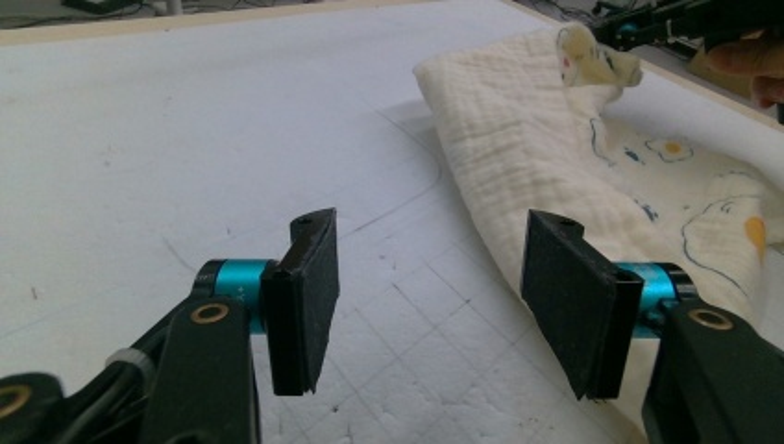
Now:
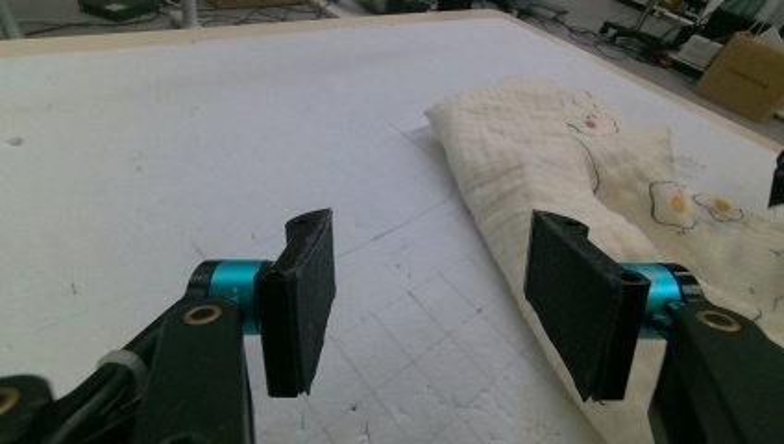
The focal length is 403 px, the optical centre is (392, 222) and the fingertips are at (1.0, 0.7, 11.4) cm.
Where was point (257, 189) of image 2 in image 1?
[234, 182]
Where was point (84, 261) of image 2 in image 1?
[46, 264]
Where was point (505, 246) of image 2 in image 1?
[498, 232]
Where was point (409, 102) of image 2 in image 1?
[394, 85]
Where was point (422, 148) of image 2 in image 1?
[407, 133]
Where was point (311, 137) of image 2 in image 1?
[290, 125]
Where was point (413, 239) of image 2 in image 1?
[398, 228]
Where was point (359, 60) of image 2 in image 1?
[342, 44]
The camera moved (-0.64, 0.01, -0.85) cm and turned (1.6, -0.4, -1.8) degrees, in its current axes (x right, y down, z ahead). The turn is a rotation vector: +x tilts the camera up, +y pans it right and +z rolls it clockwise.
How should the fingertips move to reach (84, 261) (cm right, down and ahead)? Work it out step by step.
Match in image 1: (46, 264)
Lens distortion: small
With the camera's turn undone = (46, 264) rotated by (-1.6, 0.4, 1.8) degrees = (49, 264)
Shift in x = 49 - 84 = -35 px
Pixels from centre = 49 - 392 = -343 px
Depth = (focal length × move right - pixels from centre × move ahead) / shift = (403 × (-0.64) - (-343) × (-0.85)) / (-35) = (-257.92 - 291.55) / (-35) = -549.47 / (-35) = 15.7 cm
Right of the camera ≈ -12.2 cm
Down from the camera ≈ 1.6 cm
From the fingertips = (right, down, depth) - fingertips = (-12.2, 1.6, 15.7) - (1.0, 0.7, 11.4) = (-13.2, 0.9, 4.3) cm
If I closed now, would that point be between the fingertips? no
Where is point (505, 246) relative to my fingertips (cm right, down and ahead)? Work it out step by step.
Match in image 1: (498, 232)
Lens distortion: small
With the camera's turn undone = (498, 232) rotated by (-1.6, 0.4, 1.8) degrees = (501, 247)
Shift in x = 501 - 505 = -4 px, too small to triangulate
Depth ≈ 18.8 cm
Right of the camera = (x - centre x) × depth / focal length = (505 - 392) × 18.8 / 403 = 5.3 cm
Down from the camera = (y - centre y) × depth / focal length = (246 - 222) × 18.8 / 403 = 1.1 cm
From the fingertips = (right, down, depth) - fingertips = (5.3, 1.1, 18.8) - (1.0, 0.7, 11.4) = (4.3, 0.4, 7.4) cm
If I closed now, would that point be between the fingertips? no
